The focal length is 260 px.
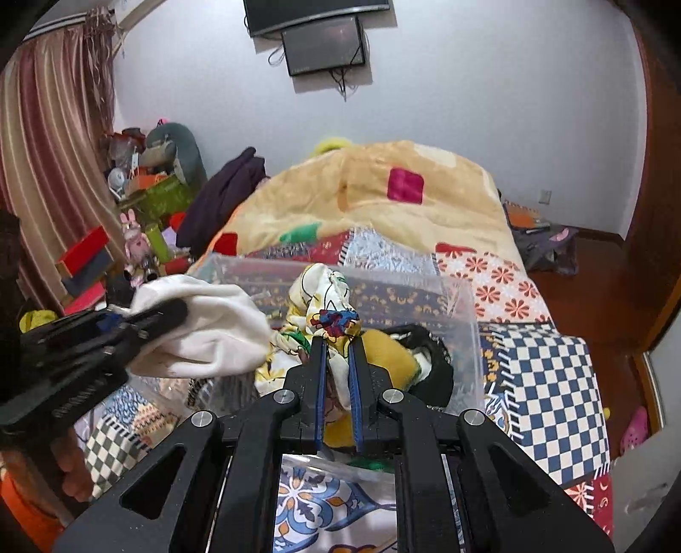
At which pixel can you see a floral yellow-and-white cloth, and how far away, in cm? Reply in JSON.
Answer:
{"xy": [324, 298], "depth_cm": 12.7}

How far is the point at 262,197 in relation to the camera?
703 millimetres

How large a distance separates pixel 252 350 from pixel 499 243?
521mm

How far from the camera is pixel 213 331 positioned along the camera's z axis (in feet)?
0.517

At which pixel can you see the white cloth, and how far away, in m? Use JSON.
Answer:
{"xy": [204, 328], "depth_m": 0.156}

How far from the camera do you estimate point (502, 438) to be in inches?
2.06

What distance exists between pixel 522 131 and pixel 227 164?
1.460m

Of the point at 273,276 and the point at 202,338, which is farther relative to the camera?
the point at 273,276

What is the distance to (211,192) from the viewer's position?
76.2 cm

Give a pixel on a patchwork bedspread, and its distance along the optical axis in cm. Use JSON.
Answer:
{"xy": [549, 374], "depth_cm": 18.2}

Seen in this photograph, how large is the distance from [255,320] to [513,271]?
16.36 inches

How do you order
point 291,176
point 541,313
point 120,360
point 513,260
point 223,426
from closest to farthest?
point 223,426 < point 120,360 < point 541,313 < point 513,260 < point 291,176

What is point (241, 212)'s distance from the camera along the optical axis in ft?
2.242

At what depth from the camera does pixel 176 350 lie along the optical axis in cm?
14.1

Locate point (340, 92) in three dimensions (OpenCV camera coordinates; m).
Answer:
(0.042, -0.977, 1.096)

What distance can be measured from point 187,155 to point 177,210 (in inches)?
14.25

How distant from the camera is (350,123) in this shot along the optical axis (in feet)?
3.964

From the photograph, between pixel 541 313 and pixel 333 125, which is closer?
pixel 541 313

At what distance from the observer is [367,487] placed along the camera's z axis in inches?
5.68

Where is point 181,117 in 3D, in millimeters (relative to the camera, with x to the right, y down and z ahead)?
(-1010, -1099, 1284)
